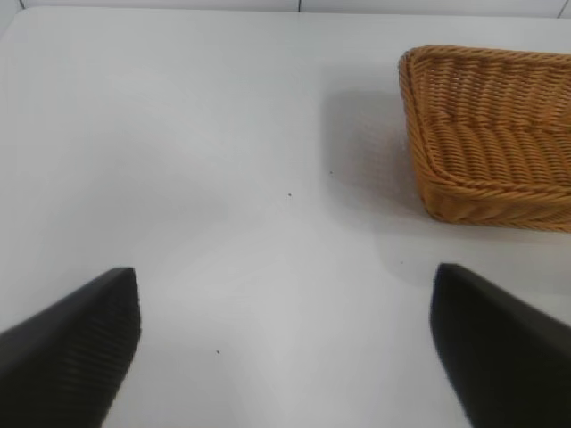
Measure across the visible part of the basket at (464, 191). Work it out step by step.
Actual size ≈ 18.1 cm
Opposite edges: (484, 48), (484, 225)
Size in pixels = 225 - 48 = 177 px
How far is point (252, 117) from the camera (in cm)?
52.3
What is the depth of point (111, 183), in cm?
45.5
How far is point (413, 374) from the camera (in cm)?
35.8
